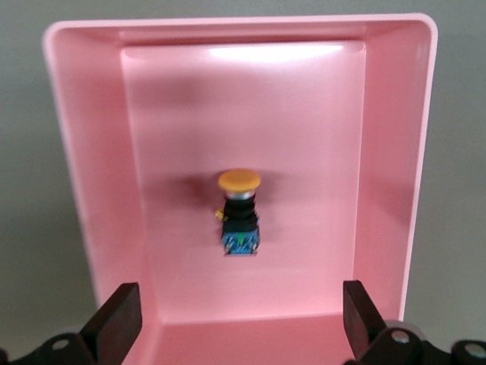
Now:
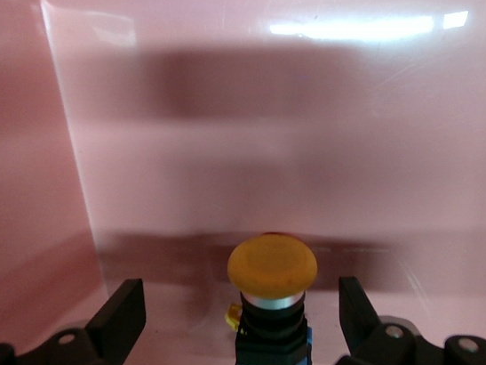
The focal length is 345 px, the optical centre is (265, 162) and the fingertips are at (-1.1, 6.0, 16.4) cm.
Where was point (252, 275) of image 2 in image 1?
[230, 186]
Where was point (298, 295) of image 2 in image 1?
[252, 192]
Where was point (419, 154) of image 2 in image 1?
[304, 128]
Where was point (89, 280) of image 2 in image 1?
[137, 204]
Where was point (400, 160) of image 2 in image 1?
[295, 131]
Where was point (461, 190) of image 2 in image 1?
[323, 145]
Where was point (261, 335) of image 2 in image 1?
[235, 216]
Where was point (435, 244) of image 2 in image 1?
[314, 173]
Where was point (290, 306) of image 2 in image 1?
[249, 198]
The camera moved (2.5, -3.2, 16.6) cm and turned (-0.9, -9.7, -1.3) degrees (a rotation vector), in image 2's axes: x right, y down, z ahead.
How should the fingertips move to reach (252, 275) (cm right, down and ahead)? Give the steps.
Same point in image 1: (230, 186)
Lens distortion: small
Corrected for the turn = (230, 186) rotated by (0.9, 9.7, 1.3) degrees = (288, 180)
Disparity in y = 180 - 275 = -95 px
Pixels from centre = 180 - 162 = 18 px
Depth = (focal length × move down - pixels from centre × move ahead) / disparity = (345 × (-3.2) - 18 × 16.6) / (-95) = (-1104 - 298.8) / (-95) = -1402.8 / (-95) = 14.8 cm
Right of the camera = (x - centre x) × depth / focal length = (252 - 265) × 14.8 / 345 = -0.6 cm
Down from the camera = (y - centre y) × depth / focal length = (275 - 162) × 14.8 / 345 = 4.8 cm
Offset = (right, down, depth) - fingertips = (-0.6, 4.8, 14.8) - (-1.1, 6.0, 16.4) = (0.5, -1.2, -1.6) cm
Between the fingers? maybe
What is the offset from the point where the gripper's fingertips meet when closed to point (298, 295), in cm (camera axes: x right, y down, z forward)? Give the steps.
Same point in image 1: (252, 192)
Lens distortion: small
Corrected for the turn = (252, 192) rotated by (0.9, 9.7, 1.3) degrees = (310, 187)
Disparity in y = 187 - 295 = -108 px
Pixels from centre = 187 - 162 = 25 px
Depth = (focal length × move down - pixels from centre × move ahead) / disparity = (345 × (-3.2) - 25 × 16.6) / (-108) = (-1104 - 415) / (-108) = -1519 / (-108) = 14.1 cm
Right of the camera = (x - centre x) × depth / focal length = (298 - 265) × 14.1 / 345 = 1.3 cm
Down from the camera = (y - centre y) × depth / focal length = (295 - 162) × 14.1 / 345 = 5.4 cm
Offset = (right, down, depth) - fingertips = (1.3, 5.4, 14.1) - (-1.1, 6.0, 16.4) = (2.4, -0.6, -2.3) cm
Between the fingers? maybe
